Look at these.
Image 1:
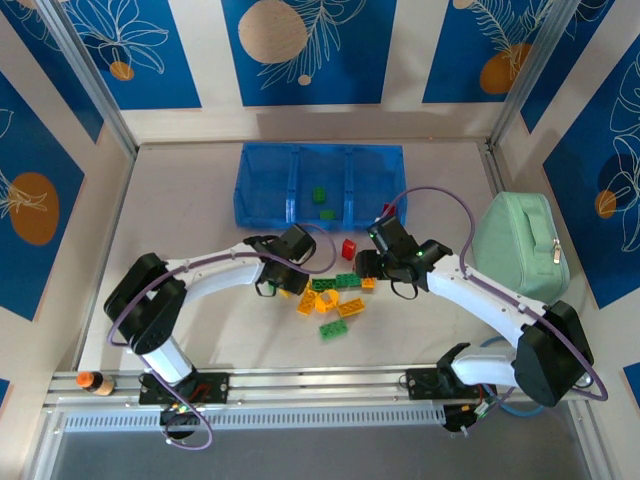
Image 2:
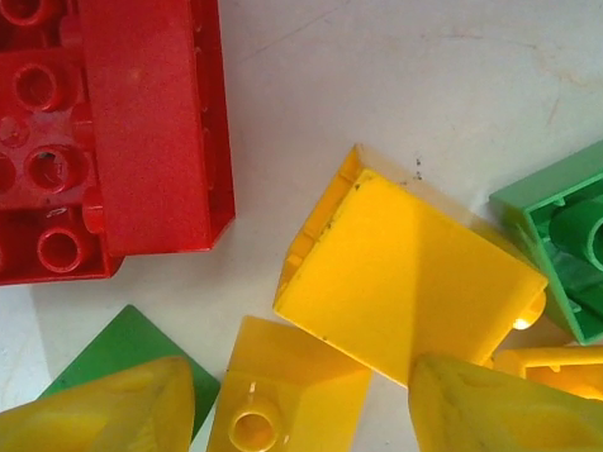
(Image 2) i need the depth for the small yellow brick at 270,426 ~9.6 centimeters
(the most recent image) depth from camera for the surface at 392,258 ~8.9 centimeters
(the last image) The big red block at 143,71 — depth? ~8.3 centimeters
